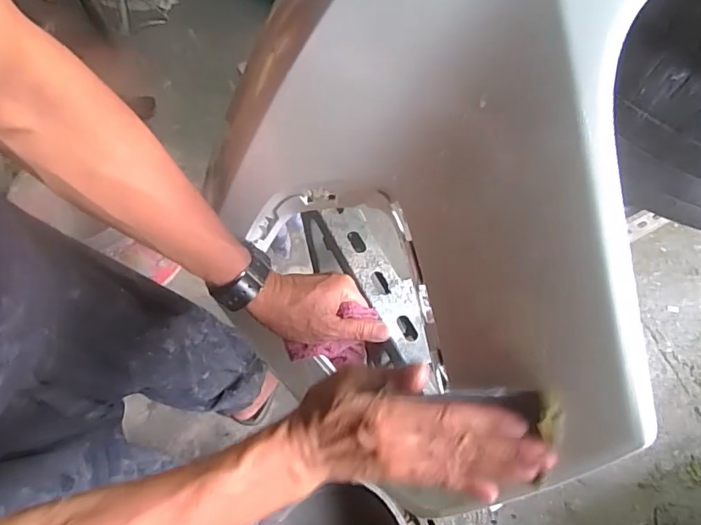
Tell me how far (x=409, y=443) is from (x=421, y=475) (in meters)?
0.032

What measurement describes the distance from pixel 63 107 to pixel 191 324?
63.1 cm

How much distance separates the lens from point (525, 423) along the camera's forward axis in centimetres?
29.9

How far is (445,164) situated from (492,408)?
6.51 inches

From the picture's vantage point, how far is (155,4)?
2068mm

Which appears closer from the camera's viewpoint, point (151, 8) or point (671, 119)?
point (671, 119)

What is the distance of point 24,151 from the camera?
337mm

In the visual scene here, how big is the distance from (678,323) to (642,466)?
0.404 meters

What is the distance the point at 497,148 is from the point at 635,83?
23.7 centimetres

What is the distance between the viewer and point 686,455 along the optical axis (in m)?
1.081

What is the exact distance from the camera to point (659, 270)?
132.4 centimetres

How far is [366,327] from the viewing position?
0.473 metres

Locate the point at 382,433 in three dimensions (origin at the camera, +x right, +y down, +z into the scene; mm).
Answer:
(21, 111, 316)

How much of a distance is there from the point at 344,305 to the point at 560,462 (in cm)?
24.4

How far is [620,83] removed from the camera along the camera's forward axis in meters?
0.445

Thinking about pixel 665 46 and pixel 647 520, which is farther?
pixel 647 520

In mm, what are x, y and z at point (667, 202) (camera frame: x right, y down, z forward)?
(335, -63, 490)

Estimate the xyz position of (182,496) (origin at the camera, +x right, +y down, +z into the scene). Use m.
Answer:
(-0.106, 0.149, 0.324)

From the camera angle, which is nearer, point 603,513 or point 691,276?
point 603,513

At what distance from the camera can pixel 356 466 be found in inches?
13.39

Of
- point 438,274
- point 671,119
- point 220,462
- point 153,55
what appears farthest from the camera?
point 153,55

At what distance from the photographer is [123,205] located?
37.8 cm

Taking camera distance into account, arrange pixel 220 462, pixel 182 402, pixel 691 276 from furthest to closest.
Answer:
1. pixel 691 276
2. pixel 182 402
3. pixel 220 462
